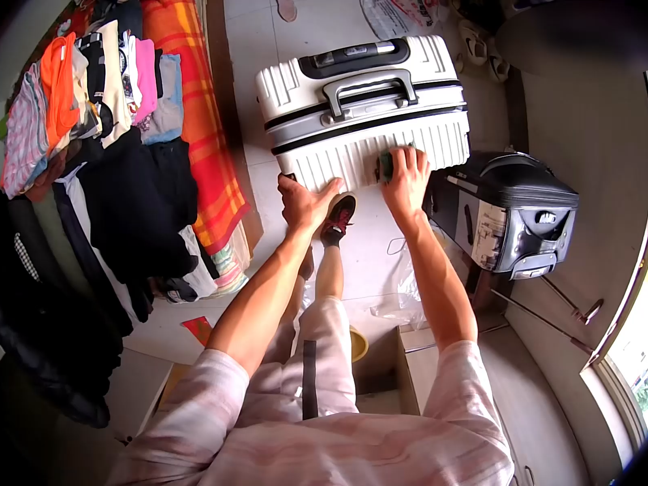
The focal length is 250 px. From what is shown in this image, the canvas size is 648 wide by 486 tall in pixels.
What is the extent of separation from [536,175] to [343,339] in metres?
0.777

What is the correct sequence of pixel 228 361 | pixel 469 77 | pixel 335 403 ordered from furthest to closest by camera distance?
pixel 469 77, pixel 335 403, pixel 228 361

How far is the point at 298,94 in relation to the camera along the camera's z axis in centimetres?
39.2

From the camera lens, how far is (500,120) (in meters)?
0.938

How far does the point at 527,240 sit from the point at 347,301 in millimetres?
1069

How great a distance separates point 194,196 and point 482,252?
2.595ft

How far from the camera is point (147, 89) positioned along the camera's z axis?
389 millimetres

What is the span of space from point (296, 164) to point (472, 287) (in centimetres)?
133.0

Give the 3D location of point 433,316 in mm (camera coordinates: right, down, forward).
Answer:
(182, 124, 373)

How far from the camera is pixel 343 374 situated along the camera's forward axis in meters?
0.586

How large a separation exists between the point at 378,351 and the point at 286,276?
4.484 feet

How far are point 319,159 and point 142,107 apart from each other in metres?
0.446

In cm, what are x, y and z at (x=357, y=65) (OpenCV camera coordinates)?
(6.2, -32.5, 36.8)

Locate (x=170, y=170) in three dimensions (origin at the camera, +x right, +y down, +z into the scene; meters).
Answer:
(-0.388, -0.179, 0.518)

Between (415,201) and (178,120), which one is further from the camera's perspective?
(178,120)

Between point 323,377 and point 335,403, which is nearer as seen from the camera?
point 335,403

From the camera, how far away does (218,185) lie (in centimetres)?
70.3

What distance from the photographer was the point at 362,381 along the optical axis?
1.574 m

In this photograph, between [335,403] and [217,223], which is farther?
[217,223]

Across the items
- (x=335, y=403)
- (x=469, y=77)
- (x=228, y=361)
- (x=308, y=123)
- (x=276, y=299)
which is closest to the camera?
(x=228, y=361)

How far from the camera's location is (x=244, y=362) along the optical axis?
27.9 cm

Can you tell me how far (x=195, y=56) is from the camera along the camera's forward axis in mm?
527

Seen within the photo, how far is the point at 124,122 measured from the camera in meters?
0.319
